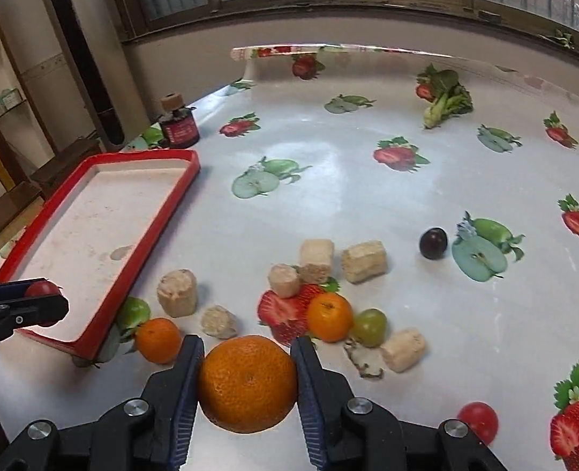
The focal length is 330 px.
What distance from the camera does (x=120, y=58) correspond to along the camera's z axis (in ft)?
5.41

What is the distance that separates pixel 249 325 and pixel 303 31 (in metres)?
1.44

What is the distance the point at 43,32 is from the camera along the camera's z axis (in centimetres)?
137.8

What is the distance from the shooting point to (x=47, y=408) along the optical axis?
201mm

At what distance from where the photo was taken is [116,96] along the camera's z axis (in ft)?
5.63

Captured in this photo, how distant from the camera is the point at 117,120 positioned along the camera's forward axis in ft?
5.86

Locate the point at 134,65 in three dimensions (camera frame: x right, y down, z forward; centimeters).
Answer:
(-100.7, -119.3, 186.0)

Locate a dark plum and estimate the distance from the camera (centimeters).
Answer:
[433,243], 27.1 centimeters

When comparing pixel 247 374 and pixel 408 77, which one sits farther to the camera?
pixel 408 77

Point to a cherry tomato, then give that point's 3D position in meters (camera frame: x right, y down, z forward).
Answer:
(479, 420), at (0.122, 0.108, 0.155)

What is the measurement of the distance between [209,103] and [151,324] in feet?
1.71

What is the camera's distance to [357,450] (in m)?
0.06

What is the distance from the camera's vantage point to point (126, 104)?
179.9 cm

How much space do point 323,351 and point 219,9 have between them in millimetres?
1867

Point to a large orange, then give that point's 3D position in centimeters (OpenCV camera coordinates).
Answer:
(247, 384), at (-1.2, 4.7, 9.5)

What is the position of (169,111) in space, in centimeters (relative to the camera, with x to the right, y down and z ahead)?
(-18.0, -19.6, 46.4)

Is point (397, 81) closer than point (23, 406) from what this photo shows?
No

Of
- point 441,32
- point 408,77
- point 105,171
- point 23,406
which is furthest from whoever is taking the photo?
point 441,32

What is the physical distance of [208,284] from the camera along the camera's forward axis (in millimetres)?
291

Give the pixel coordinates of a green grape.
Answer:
(370, 328)

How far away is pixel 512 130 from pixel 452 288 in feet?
1.25
